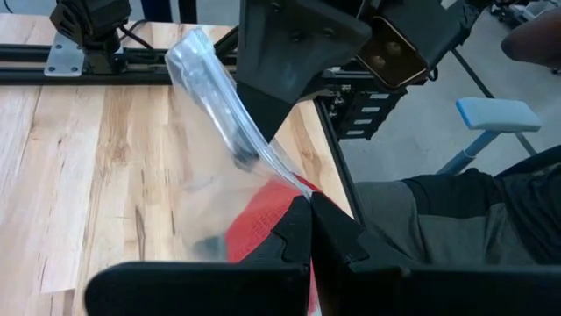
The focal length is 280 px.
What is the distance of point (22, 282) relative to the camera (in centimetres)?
31.2

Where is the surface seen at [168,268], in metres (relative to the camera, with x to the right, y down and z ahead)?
(-0.014, 0.013, 0.034)

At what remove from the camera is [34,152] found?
1.287 ft

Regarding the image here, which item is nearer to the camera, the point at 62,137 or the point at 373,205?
the point at 62,137

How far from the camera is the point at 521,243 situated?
25.25 inches

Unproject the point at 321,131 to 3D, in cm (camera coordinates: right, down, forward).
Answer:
(7.0, -5.4, 52.2)

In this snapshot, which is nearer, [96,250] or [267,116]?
[267,116]

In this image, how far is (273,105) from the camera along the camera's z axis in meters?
0.137

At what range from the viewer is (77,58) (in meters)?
0.466

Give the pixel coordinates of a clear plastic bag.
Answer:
[210, 132]

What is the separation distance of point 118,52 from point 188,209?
29.0 centimetres

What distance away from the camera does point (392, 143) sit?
1775mm

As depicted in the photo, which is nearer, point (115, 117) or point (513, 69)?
point (115, 117)

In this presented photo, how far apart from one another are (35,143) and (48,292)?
21.4 cm

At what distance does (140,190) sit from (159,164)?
0.156 feet

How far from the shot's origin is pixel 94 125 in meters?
0.433

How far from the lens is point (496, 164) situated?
1.840 m

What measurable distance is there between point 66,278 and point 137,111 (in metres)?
0.260
